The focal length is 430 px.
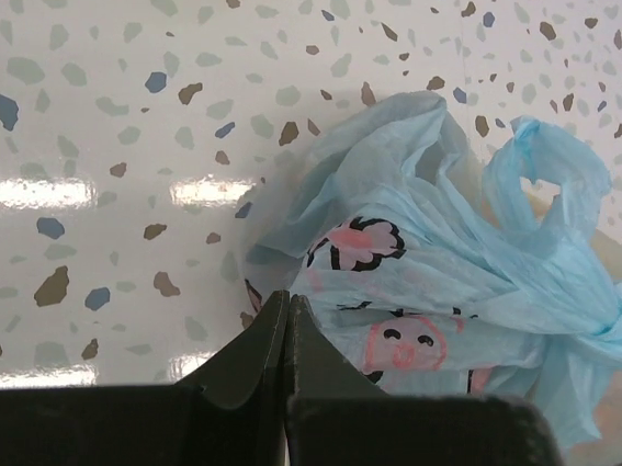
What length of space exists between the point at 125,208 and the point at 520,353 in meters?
0.238

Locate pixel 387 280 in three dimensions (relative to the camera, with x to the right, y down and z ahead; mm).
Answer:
(30, 19, 170)

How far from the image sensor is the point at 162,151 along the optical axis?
0.281 metres

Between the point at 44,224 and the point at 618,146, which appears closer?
the point at 44,224

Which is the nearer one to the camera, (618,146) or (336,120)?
(336,120)

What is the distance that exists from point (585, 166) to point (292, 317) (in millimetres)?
148

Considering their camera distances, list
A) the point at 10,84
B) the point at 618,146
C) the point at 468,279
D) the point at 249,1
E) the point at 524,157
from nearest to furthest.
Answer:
the point at 468,279 < the point at 524,157 < the point at 10,84 < the point at 249,1 < the point at 618,146

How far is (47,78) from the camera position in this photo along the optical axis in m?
0.260

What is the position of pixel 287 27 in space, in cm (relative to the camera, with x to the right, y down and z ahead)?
(-1.7, -15.2, 31.4)

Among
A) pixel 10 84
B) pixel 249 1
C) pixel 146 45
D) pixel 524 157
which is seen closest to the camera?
pixel 524 157

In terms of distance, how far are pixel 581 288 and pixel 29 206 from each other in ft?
0.967

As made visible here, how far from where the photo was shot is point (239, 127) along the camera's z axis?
0.299 metres

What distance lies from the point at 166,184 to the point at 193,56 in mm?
91

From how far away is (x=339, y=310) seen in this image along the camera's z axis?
0.177 metres

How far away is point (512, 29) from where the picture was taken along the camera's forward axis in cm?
38.8

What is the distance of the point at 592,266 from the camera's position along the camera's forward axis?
0.580 ft

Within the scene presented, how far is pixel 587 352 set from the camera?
18.9 cm

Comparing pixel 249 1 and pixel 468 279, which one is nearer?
pixel 468 279

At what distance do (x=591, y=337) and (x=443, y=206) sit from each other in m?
0.089

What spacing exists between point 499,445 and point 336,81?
32.2 centimetres

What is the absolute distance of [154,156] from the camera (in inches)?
10.97

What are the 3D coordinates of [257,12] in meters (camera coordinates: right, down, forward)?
(-0.039, -0.159, 0.306)

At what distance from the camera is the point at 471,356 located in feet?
0.599
